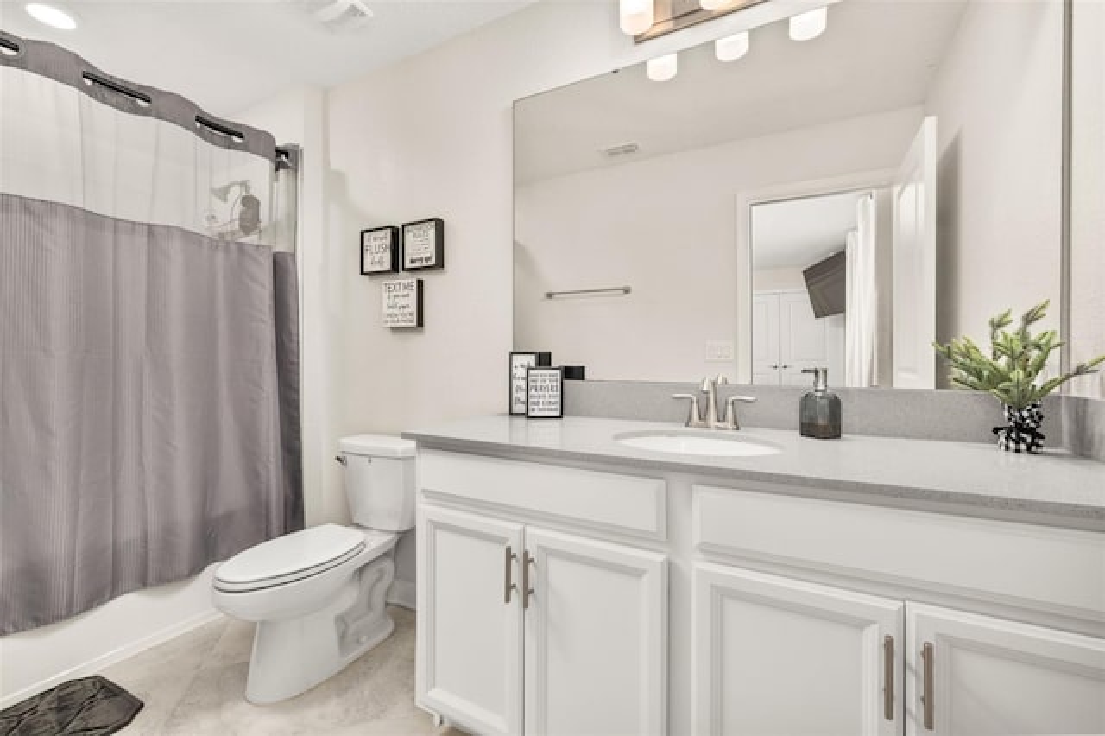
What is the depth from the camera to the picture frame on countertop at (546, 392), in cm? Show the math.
Edge pixels: (544, 366), (544, 418)
Actual size across the view ≈ 17.2 cm
Size in the image = 418 - 366 = 52 px
Focal length ≈ 500 px
Distance from the camera = focal length · actual size / size in the image = 500 · 17.2 / 52 = 165.4 cm
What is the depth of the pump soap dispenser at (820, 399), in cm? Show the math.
Edge pixels: (821, 366), (821, 439)
Actual size across the view ≈ 18.5 cm
Size in the image = 439 - 366 = 73 px
Distance from the camera = focal length · actual size / size in the image = 500 · 18.5 / 73 = 126.7 cm
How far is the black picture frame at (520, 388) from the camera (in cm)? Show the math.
Edge pixels: (524, 351), (524, 414)
Actual size across the view ≈ 22.1 cm
Size in the image = 414 - 351 = 63 px
Distance from the camera = focal length · actual size / size in the image = 500 · 22.1 / 63 = 175.4 cm
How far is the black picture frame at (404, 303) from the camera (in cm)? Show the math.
Edge pixels: (402, 278), (402, 329)
Actual size across the view ≈ 21.5 cm
Size in the image = 329 - 278 = 51 px
Distance from the camera = focal length · actual size / size in the image = 500 · 21.5 / 51 = 210.8 cm
